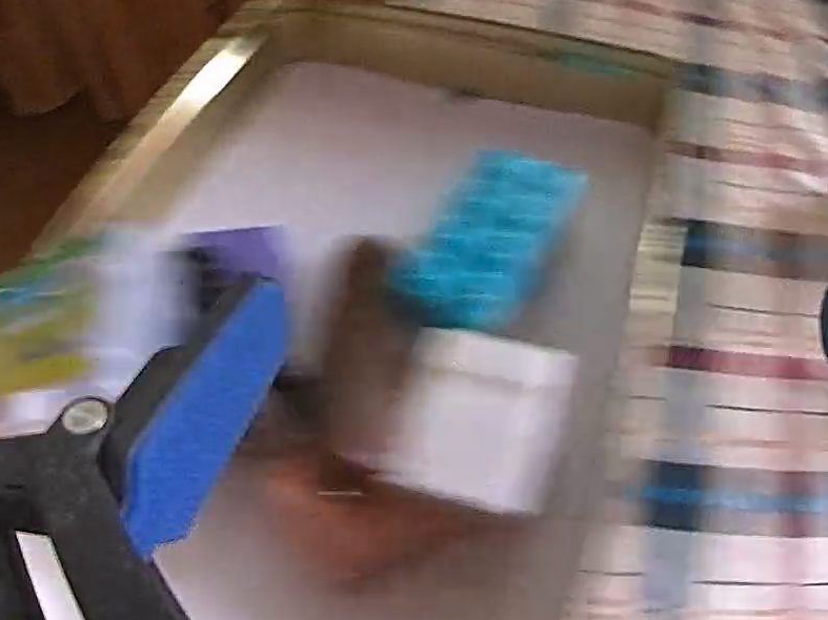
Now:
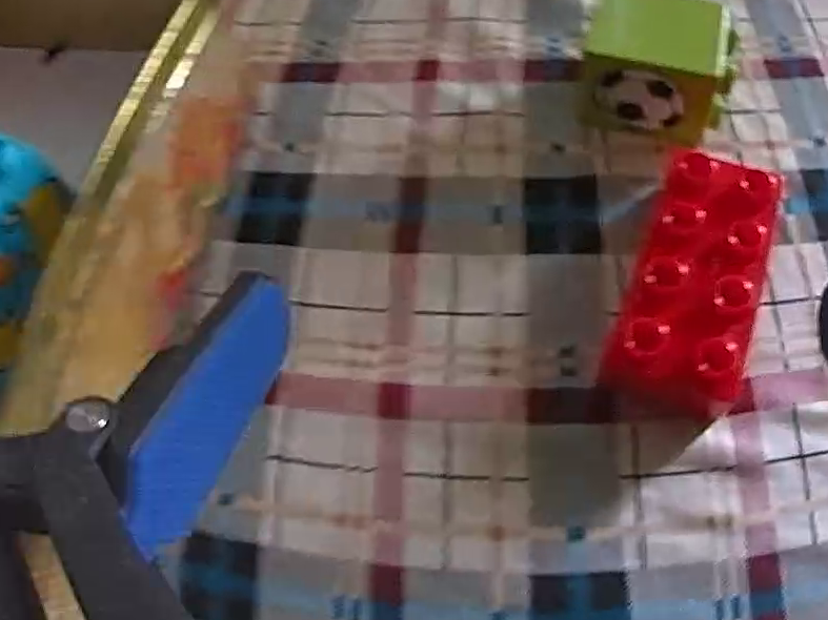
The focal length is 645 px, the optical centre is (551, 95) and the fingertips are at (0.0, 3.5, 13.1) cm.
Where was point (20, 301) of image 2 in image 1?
[543, 289]
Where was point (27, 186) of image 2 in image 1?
[575, 205]
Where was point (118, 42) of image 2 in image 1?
[542, 101]
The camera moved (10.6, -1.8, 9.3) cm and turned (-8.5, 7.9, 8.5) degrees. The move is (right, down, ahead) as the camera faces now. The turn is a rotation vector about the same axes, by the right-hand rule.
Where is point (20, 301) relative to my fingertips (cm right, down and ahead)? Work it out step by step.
Match in image 1: (543, 289)
Lens distortion: too large to triangulate
Depth: about 11.5 cm
Right of the camera: about -13.4 cm
Down from the camera: about 5.2 cm
From the fingertips = (right, down, depth) - fingertips = (-13.4, 5.2, 11.5) - (0.0, 3.5, 13.1) = (-13.4, 1.7, -1.6) cm
Between the fingers? no
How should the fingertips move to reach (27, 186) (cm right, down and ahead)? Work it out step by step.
Match in image 1: (575, 205)
Lens distortion: too large to triangulate
Depth: about 11.9 cm
Right of the camera: about -13.0 cm
Down from the camera: about 2.3 cm
From the fingertips = (right, down, depth) - fingertips = (-13.0, 2.3, 11.9) - (0.0, 3.5, 13.1) = (-13.0, -1.2, -1.2) cm
Between the fingers? no
